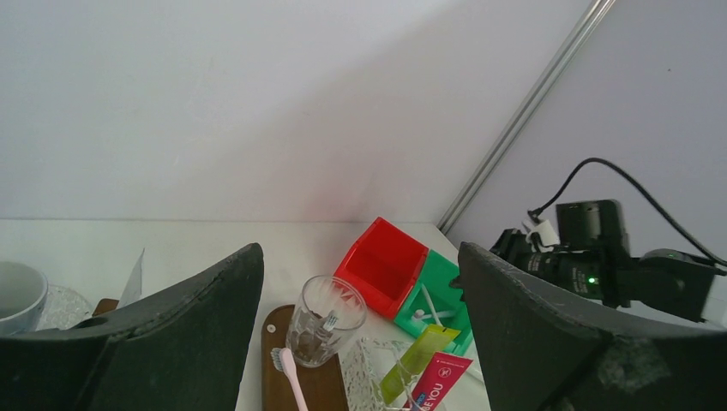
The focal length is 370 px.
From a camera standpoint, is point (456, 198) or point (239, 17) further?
point (456, 198)

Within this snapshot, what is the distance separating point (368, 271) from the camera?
701 mm

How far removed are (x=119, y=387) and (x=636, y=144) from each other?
889 mm

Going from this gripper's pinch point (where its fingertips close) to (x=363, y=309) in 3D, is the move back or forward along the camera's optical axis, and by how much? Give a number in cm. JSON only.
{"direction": "forward", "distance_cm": 30.2}

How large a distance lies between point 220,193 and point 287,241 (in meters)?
0.145

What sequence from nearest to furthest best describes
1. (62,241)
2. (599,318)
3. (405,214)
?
(599,318)
(62,241)
(405,214)

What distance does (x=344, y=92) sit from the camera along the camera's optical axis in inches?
23.29

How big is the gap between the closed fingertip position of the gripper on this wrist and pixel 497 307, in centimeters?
6.0

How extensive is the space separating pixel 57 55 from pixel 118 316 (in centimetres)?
44.2

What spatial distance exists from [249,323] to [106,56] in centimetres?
41.9

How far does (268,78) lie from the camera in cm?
51.2

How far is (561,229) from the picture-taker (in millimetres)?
454

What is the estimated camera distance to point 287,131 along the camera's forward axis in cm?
58.4

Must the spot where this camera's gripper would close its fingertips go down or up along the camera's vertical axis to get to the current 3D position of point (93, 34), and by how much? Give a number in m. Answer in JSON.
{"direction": "up", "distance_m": 0.199}

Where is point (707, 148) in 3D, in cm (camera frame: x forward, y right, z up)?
(64.3, 60.3, 10.3)

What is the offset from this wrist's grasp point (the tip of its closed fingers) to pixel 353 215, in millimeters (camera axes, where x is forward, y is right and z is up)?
(664, -24, -1)

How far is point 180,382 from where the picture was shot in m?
0.082

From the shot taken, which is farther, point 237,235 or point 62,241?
point 237,235

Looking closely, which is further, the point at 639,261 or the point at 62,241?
the point at 62,241

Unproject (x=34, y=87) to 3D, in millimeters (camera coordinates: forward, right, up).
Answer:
(388, -351, 126)

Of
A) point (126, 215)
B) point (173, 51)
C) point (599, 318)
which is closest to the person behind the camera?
point (599, 318)

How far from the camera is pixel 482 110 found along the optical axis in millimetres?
805

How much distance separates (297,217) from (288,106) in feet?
0.796

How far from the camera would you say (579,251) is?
44.1 cm

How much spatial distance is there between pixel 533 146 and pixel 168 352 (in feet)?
3.030

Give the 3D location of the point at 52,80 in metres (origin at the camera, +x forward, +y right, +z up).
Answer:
(0.392, -0.336, 0.135)

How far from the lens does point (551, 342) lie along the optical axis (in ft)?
0.251
